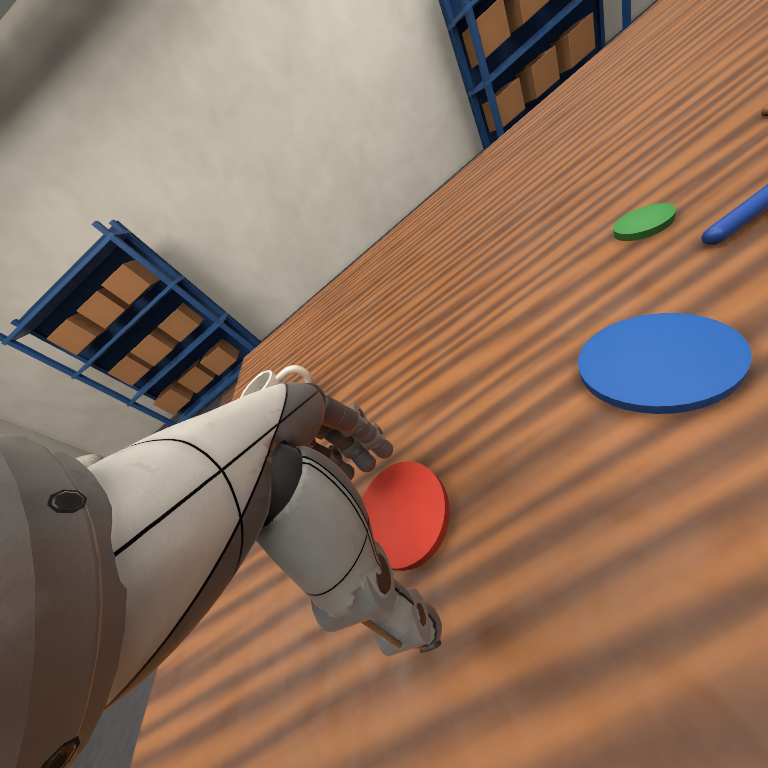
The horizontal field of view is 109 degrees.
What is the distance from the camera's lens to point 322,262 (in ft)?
12.43

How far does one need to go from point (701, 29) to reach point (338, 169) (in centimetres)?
371.6

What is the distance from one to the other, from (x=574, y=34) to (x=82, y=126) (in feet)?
16.38

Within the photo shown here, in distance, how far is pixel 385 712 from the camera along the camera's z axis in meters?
0.14

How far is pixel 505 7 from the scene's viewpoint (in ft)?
8.80

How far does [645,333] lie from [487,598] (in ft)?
0.62

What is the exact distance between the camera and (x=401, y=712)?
0.14m

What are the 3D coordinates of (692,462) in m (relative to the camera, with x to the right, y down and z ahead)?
(0.153, 0.039, 0.134)

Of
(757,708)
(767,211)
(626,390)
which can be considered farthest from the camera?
(767,211)

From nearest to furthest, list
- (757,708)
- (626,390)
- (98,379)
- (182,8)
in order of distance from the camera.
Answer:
(757,708) < (626,390) < (182,8) < (98,379)

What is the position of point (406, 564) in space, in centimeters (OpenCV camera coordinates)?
(1.4, 11.5, 17.2)

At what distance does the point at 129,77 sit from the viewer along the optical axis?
250.6 centimetres

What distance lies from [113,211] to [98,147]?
0.55m

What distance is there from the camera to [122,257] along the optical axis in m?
2.81

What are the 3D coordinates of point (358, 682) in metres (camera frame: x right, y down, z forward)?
(-0.015, 0.172, 0.156)

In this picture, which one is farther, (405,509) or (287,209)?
(287,209)

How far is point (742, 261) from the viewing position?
177 mm

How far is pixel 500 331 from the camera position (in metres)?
0.26

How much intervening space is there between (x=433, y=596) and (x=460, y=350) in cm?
20.5

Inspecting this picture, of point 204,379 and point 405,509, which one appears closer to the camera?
point 405,509

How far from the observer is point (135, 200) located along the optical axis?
2933 millimetres

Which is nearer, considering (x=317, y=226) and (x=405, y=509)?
(x=405, y=509)

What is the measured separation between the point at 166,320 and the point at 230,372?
3.122 feet
